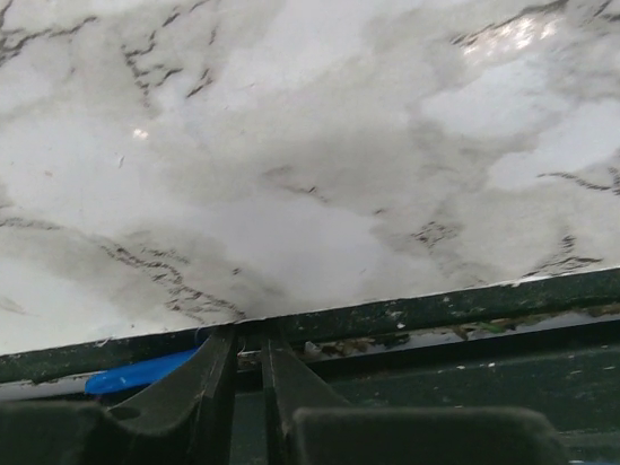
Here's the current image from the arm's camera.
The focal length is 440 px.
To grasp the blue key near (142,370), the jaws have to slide left.
